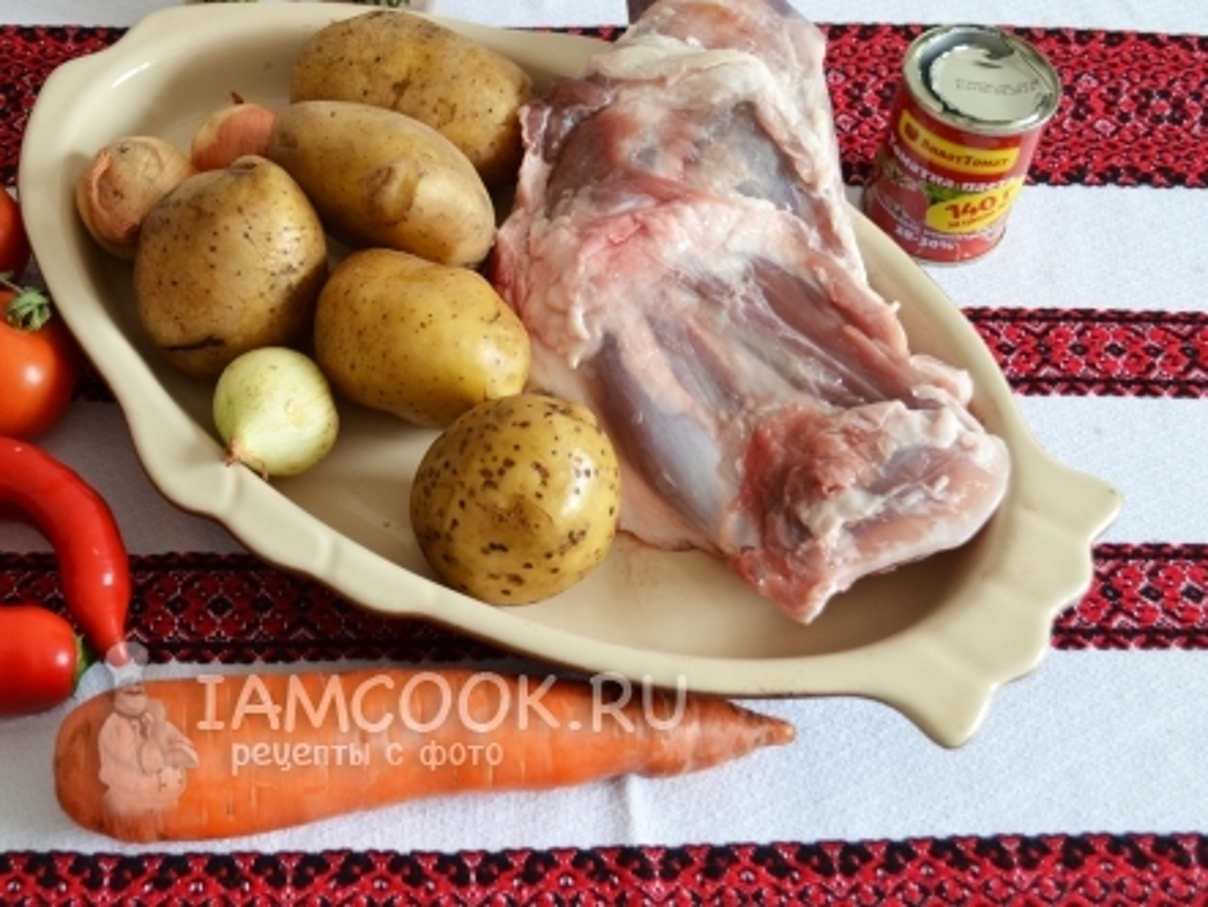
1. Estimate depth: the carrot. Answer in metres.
That's 0.683 meters.
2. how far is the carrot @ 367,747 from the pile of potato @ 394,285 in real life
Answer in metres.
My estimate is 0.136 meters.
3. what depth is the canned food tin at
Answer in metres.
Around 0.769 meters.
